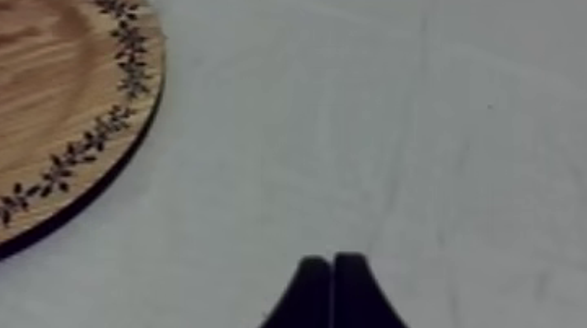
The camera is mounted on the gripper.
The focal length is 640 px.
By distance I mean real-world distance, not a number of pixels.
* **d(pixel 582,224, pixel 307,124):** 7 inches
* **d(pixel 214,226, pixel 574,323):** 8 inches
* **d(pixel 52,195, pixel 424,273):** 8 inches
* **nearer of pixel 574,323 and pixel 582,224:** Pixel 574,323
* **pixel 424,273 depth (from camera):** 13 inches
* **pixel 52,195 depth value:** 12 inches
